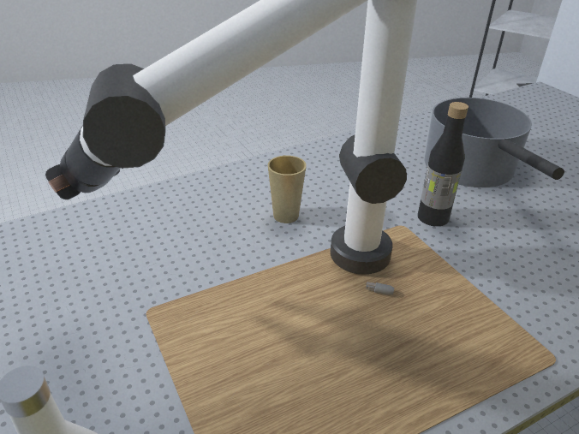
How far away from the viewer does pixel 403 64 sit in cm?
69.5

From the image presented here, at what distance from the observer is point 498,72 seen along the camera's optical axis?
2636 millimetres

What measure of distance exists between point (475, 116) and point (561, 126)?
288mm

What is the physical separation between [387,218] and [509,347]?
0.340 meters

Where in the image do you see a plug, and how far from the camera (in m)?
(379, 288), 0.837 m

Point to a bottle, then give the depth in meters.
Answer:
(444,169), 0.925 meters

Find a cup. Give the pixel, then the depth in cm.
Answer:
[286,187], 93.8 cm

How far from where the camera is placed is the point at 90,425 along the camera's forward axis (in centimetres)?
64.6

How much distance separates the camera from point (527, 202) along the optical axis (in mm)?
1068

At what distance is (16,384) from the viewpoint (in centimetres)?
34.4

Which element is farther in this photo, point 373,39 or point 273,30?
point 373,39

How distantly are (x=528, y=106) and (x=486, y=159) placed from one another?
485 mm

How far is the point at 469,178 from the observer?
1.100 metres

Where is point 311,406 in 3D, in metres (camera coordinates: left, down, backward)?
(-0.028, 0.246, -0.674)

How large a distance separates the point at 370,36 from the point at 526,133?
1.762 ft

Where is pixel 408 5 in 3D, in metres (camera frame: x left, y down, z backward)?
(-0.146, -0.258, -0.648)

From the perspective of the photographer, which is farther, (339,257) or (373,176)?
(339,257)

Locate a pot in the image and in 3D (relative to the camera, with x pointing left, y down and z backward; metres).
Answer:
(488, 152), at (-0.397, -0.128, -1.058)

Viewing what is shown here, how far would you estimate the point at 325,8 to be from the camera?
583 mm

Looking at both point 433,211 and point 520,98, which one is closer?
point 433,211

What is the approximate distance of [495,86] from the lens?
2.486m
